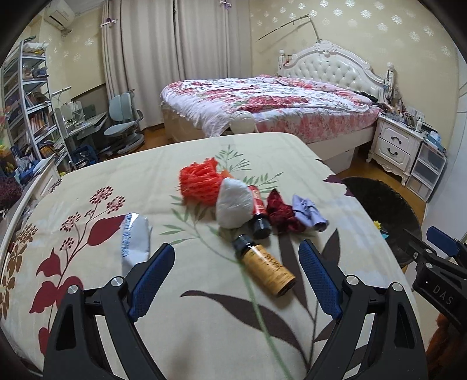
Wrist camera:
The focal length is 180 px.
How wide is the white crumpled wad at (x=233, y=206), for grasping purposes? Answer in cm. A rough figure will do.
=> The white crumpled wad at (x=233, y=206) is roughly 4 cm across.
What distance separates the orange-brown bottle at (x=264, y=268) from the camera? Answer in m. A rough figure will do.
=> The distance between the lens and the orange-brown bottle at (x=264, y=268) is 0.15 m.
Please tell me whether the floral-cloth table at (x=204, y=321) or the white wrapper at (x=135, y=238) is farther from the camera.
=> Of the floral-cloth table at (x=204, y=321) and the white wrapper at (x=135, y=238), the camera is farther from the white wrapper.
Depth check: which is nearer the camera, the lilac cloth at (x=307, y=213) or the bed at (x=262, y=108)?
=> Of the lilac cloth at (x=307, y=213) and the bed at (x=262, y=108), the shallower in depth is the lilac cloth.
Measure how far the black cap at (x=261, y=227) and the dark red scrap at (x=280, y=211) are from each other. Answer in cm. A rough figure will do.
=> The black cap at (x=261, y=227) and the dark red scrap at (x=280, y=211) sit about 3 cm from each other.
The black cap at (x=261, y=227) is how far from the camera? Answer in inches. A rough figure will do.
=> The black cap at (x=261, y=227) sits 7 in from the camera.
